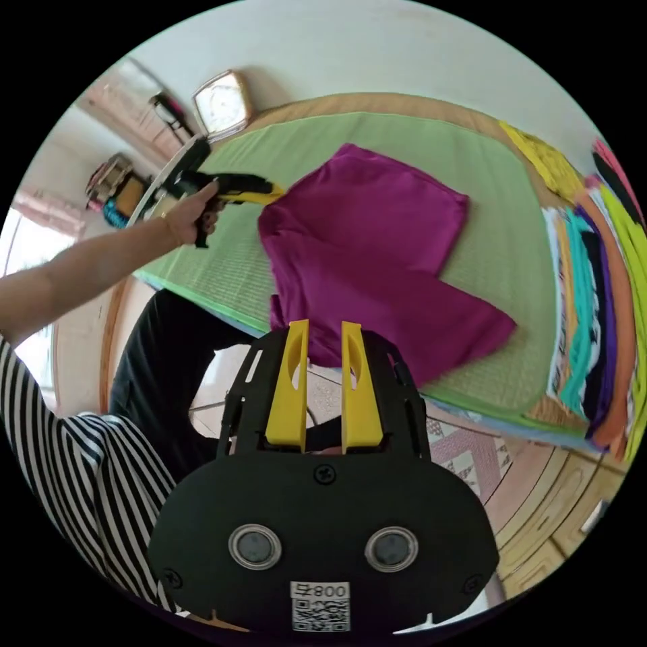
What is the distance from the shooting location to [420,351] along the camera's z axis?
0.695ft

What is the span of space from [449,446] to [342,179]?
3.322 ft

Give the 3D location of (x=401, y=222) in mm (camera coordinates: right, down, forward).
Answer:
(120, -171, 265)

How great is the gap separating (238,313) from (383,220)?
0.287 metres

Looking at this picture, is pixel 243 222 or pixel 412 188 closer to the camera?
pixel 412 188

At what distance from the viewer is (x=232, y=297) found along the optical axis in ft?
1.028

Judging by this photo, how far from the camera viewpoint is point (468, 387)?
0.654 feet

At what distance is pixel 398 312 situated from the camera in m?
0.228

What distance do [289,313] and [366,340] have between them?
0.186m

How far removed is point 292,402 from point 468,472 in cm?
104.9

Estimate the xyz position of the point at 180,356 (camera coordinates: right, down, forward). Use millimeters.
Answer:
(-360, 67, 383)

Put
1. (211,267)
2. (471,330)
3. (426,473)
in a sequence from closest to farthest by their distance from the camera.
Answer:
(426,473), (471,330), (211,267)

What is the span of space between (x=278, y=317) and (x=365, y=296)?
4.98 inches

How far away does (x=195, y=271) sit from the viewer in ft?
1.186

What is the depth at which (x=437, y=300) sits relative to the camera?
8.61 inches

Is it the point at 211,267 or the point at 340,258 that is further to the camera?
the point at 211,267

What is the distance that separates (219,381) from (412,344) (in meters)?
1.190

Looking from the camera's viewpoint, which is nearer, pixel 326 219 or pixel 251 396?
pixel 251 396

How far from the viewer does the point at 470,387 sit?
19.9 cm

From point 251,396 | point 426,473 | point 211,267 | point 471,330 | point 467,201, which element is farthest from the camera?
point 211,267

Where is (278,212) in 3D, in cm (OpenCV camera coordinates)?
(-9.1, -21.9, 31.2)

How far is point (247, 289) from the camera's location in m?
0.308

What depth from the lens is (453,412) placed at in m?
0.232
